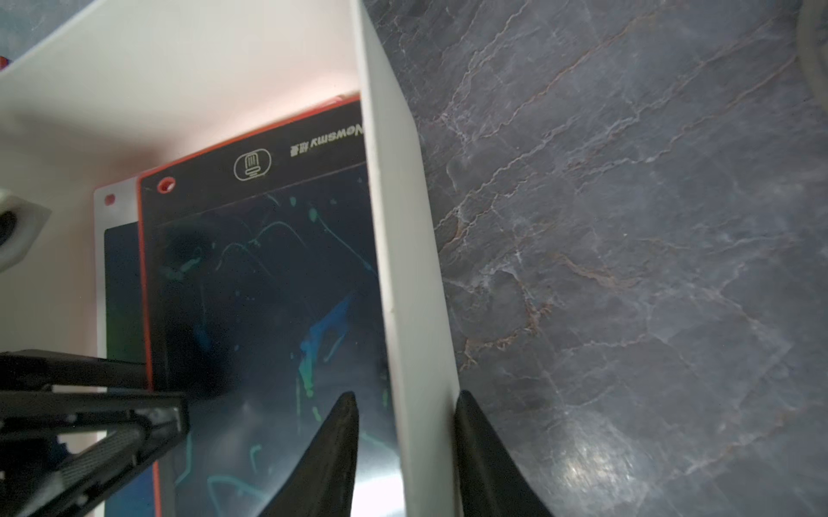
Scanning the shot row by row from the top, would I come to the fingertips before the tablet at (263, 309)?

no

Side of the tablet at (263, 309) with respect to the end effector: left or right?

left

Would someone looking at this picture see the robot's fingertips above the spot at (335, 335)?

no

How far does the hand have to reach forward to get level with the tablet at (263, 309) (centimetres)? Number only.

5.3

